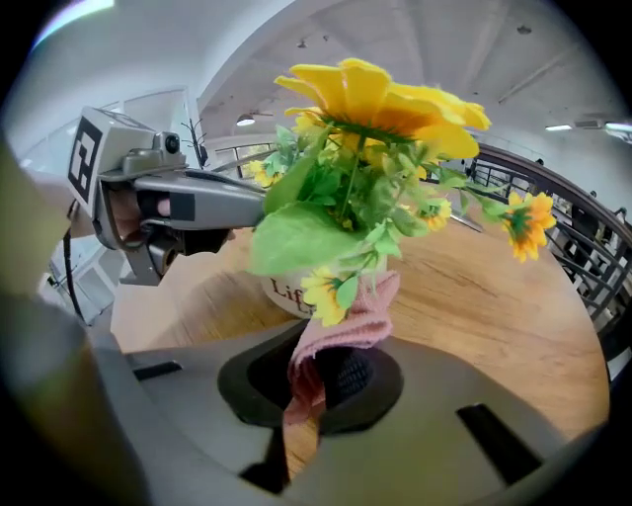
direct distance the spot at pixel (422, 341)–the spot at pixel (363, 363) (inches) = 3.1
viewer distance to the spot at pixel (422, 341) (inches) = 3.9
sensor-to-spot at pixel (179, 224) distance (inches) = 3.3
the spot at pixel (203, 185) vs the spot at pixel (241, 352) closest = spot at pixel (241, 352)
